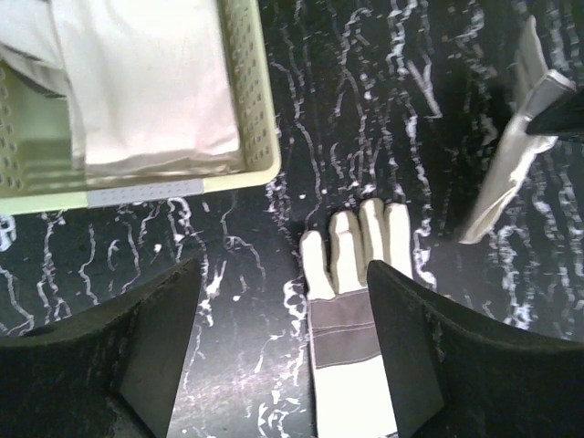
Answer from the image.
Using depth, how far is the storage basket located at (260, 137) from the spot at pixel (239, 236), in millimetres? Format: JSON
=> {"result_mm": 106}
Could you estimate how far the storage basket located at (260, 137) is from the camera, in millimetres? Format: JSON
=> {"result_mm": 309}
What's the camera's distance to the spot at pixel (260, 140), in millimetres? Format: JSON
=> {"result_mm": 310}
